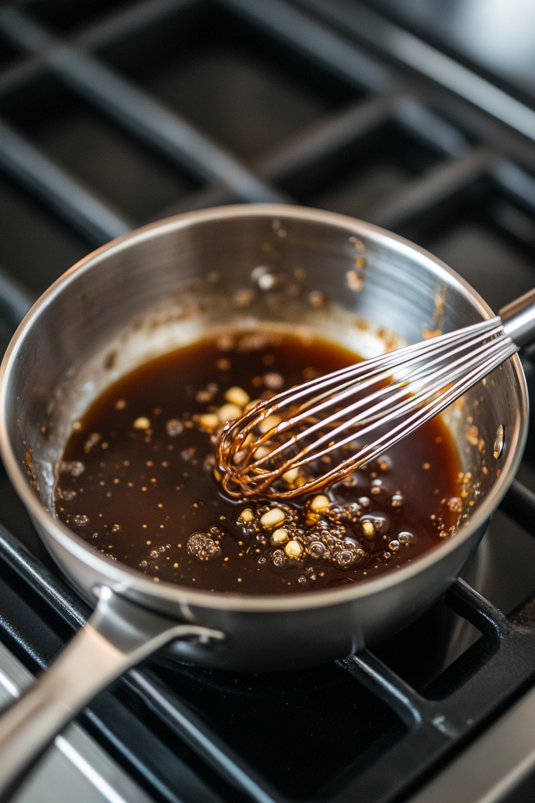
Measured from the camera, the dark brown sauce located at x=184, y=499 is 17.6 inches away.
The estimated depth of the spot at pixel x=124, y=331 from the camera is 20.0 inches.
In this image, the depth of the spot at pixel x=518, y=87 is roughly 21.6 inches.
When the spot at pixel x=102, y=487 and the spot at pixel x=420, y=116 are compared by distance to the camera, the closer is the spot at pixel x=102, y=487.
The segment joining the spot at pixel x=518, y=87 and the dark brown sauce located at x=184, y=499 has a length of 9.7 inches.
